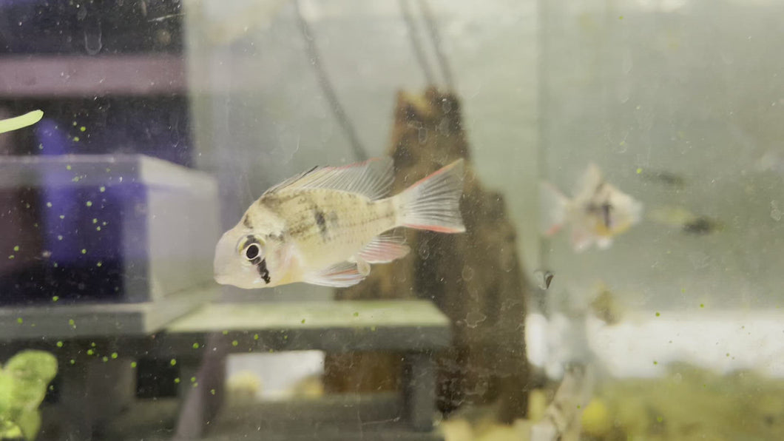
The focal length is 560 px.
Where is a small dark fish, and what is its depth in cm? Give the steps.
Pixel: (685, 220)
Endpoints: (649, 211), (722, 229)
Apparent size = sqrt((722 - 649)^2 + (229 - 211)^2) = 75 px
Actual size: about 3.4 cm
Distance from the camera = focal length * actual size / apparent size = 560 * 3.4 / 75 = 25.4 cm
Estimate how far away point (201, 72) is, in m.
0.242
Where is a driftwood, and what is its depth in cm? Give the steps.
Pixel: (449, 276)
Endpoints: (430, 88), (463, 403)
Apparent size = sqrt((463 - 430)^2 + (403 - 88)^2) = 317 px
Actual size: about 14.0 cm
Distance from the camera = focal length * actual size / apparent size = 560 * 14.0 / 317 = 24.7 cm
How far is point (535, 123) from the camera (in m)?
0.250
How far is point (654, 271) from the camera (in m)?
0.252
